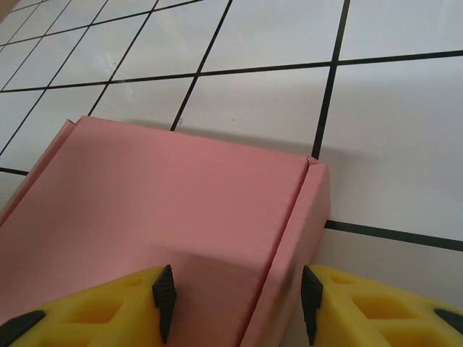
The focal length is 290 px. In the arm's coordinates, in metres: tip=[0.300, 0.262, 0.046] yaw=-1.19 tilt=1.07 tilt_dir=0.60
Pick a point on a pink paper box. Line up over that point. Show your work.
Pink paper box: pixel (121, 199)
Going straight down, the gripper lands at: (237, 281)
Offset right in the image ~ -0.051 m
Offset up in the image ~ 0.039 m
Image right, in the arm's axes = (cos(yaw), sin(yaw)) = (cos(-1.19), sin(-1.19)) = (0.372, -0.928)
Image up, in the arm's axes = (-sin(yaw), cos(yaw)) = (0.928, 0.372)
Move = offset right * image right + offset up * image up = -0.051 * (0.372, -0.928) + 0.039 * (0.928, 0.372) = (0.017, 0.062) m
Target = tip + move = (0.300, 0.262) + (0.017, 0.062) = (0.317, 0.324) m
Length of the move = sqrt(0.017**2 + 0.062**2) = 0.064 m
Lined up before the move (within 0.02 m)? 0.064 >= 0.02, so no
